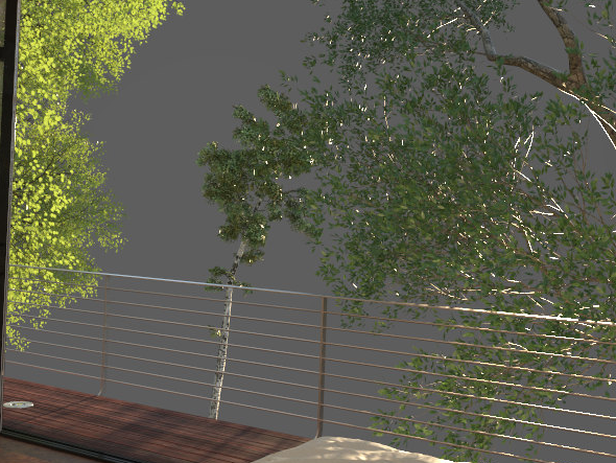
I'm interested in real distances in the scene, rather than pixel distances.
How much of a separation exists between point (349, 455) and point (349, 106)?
8651mm

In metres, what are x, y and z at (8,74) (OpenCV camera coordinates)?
(-1.59, -0.83, 4.88)

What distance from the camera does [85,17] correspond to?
11404 mm

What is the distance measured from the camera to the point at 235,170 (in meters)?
23.3

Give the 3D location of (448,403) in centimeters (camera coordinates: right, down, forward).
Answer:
(131, 161, 875)

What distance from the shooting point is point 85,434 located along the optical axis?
4947 millimetres

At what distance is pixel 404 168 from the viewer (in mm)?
8790

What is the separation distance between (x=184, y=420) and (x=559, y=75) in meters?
4.60

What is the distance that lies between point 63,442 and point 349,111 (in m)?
7.20

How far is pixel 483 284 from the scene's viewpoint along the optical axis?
9.05 m

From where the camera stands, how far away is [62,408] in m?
5.53

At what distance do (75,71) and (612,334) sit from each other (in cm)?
1054

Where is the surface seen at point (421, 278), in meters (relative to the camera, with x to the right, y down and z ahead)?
(1.34, 0.55, 10.97)

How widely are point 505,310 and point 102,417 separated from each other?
3345 mm

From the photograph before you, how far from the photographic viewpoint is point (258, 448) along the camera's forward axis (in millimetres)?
4774

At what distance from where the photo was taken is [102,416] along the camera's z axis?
5359 millimetres

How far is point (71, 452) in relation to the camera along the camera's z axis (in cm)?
459
